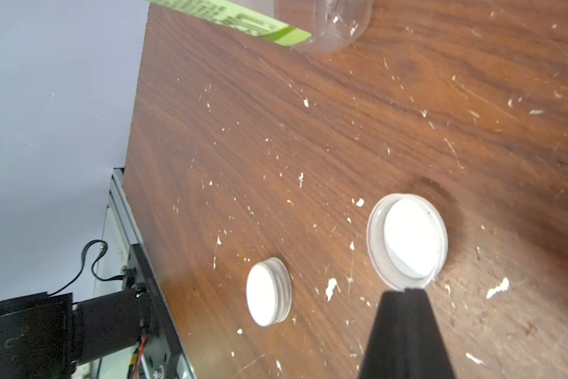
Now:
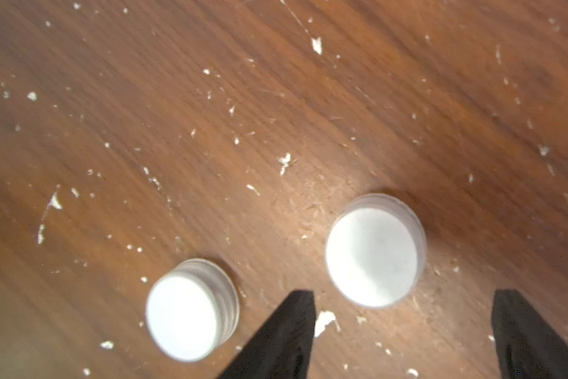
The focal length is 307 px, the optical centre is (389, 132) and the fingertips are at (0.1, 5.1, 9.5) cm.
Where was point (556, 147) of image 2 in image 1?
[431, 107]
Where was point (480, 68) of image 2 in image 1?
[378, 76]
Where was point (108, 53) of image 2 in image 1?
[233, 148]
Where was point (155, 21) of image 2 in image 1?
[247, 122]
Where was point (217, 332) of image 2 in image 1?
[277, 303]
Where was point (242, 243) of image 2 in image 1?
[289, 240]
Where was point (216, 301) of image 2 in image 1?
[275, 280]
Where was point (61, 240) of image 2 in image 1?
[221, 264]
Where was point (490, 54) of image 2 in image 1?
[382, 65]
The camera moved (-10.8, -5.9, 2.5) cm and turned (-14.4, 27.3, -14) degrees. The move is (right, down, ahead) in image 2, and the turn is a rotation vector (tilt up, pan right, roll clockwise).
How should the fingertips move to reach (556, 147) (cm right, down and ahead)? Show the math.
Match in image 1: (431, 107)
Lens distortion: small
With the camera's turn undone = (431, 107) rotated by (14.4, -27.3, 14) degrees = (295, 15)
Parallax in x = 295 - 556 = -261 px
Pixels from centre = 295 - 389 = -94 px
Depth = (focal length · move right - pixels from centre · move ahead) / parallax = (307 · (-10.8) - (-94) · 2.5) / (-261) = (-3315.6 - (-235)) / (-261) = -3080.6 / (-261) = 11.8 cm
Right of the camera = (x - centre x) · depth / focal length = (556 - 389) · 11.8 / 307 = 6.4 cm
Down from the camera = (y - centre y) · depth / focal length = (147 - 132) · 11.8 / 307 = 0.6 cm
From the fingertips = (right, down, depth) - fingertips = (6.4, 0.6, 11.8) - (0.1, 5.1, 9.5) = (6.3, -4.5, 2.3) cm
Would the fingertips close on that exact spot? no
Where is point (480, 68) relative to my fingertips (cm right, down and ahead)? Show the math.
Match in image 1: (378, 76)
Lens distortion: small
With the camera's turn undone = (378, 76) rotated by (14.4, -27.3, 14) degrees = (238, -47)
Parallax in x = 238 - 480 = -242 px
Pixels from centre = 238 - 389 = -151 px
Depth = (focal length · move right - pixels from centre · move ahead) / parallax = (307 · (-10.8) - (-151) · 2.5) / (-242) = (-3315.6 - (-377.5)) / (-242) = -2938.1 / (-242) = 12.1 cm
Right of the camera = (x - centre x) · depth / focal length = (480 - 389) · 12.1 / 307 = 3.6 cm
Down from the camera = (y - centre y) · depth / focal length = (68 - 132) · 12.1 / 307 = -2.5 cm
From the fingertips = (right, down, depth) - fingertips = (3.6, -2.5, 12.1) - (0.1, 5.1, 9.5) = (3.5, -7.6, 2.6) cm
Would the fingertips close on that exact spot? no
